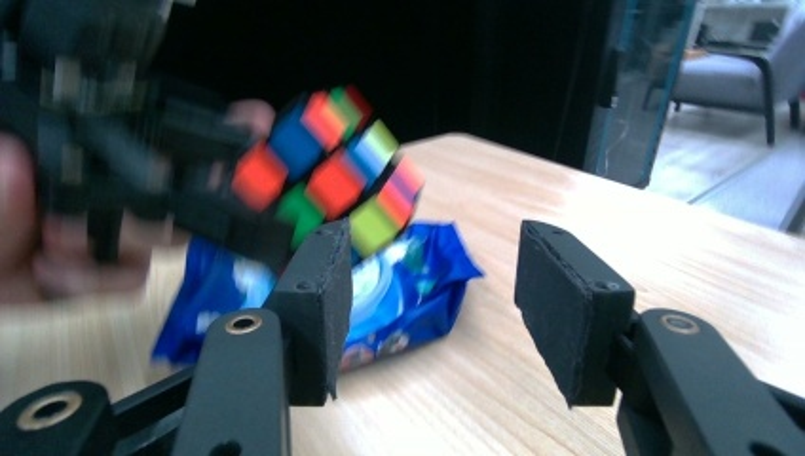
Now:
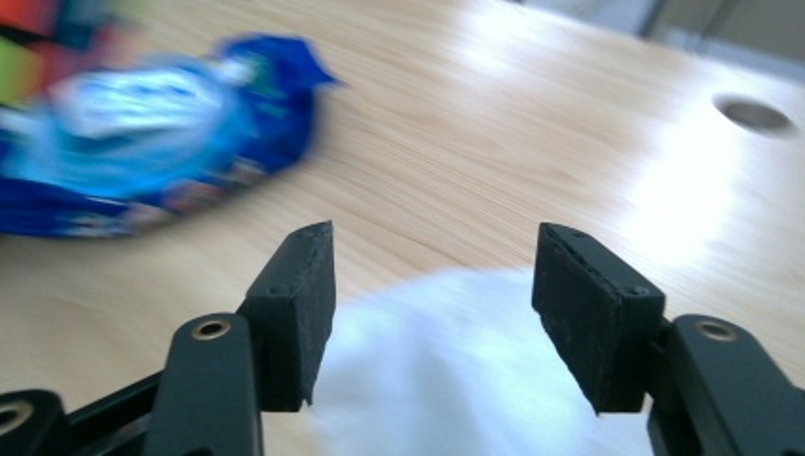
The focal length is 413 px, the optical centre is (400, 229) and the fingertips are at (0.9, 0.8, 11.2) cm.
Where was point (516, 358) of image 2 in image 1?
out of view
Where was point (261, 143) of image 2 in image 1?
[408, 314]
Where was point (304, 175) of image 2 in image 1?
[447, 350]
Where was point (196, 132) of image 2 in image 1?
[363, 300]
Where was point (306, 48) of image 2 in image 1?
[454, 233]
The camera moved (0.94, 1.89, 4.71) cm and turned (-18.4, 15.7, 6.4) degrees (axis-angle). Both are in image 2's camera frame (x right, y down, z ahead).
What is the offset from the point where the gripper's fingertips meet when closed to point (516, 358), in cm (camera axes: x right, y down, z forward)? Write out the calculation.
Same point in image 1: out of view, so can't triangulate
Depth by eye ≈ 16.4 cm
Right of the camera = (x − centre x) × depth / focal length = (516 − 400) × 16.4 / 413 = 4.6 cm
Down from the camera = (y − centre y) × depth / focal length = (358 − 229) × 16.4 / 413 = 5.1 cm
From the fingertips = (right, down, depth) − fingertips = (4.6, 5.1, 16.4) − (0.9, 0.8, 11.2) = (3.7, 4.3, 5.2) cm
Between the fingers? no
